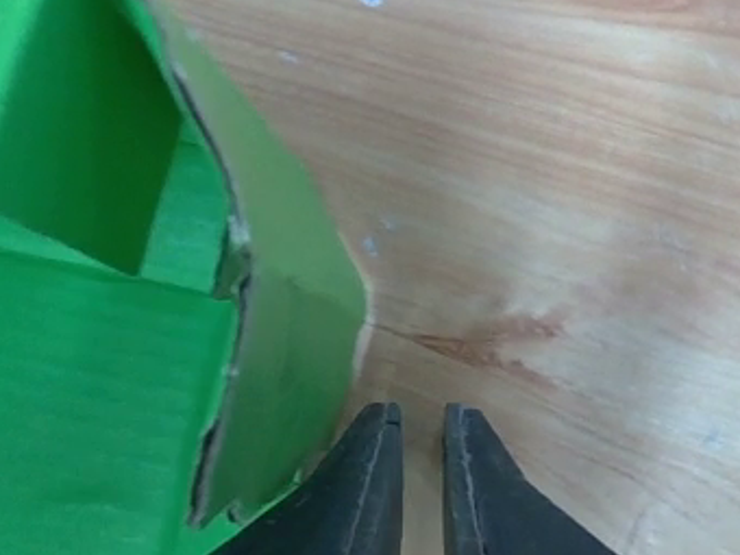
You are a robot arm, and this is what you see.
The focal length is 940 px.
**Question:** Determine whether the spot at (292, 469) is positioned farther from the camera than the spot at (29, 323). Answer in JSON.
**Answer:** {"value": false}

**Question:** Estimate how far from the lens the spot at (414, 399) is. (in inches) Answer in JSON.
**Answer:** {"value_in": 6.0}

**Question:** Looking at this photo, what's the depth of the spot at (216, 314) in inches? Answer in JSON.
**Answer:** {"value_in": 6.1}

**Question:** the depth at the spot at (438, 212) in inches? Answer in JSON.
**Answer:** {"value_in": 6.0}

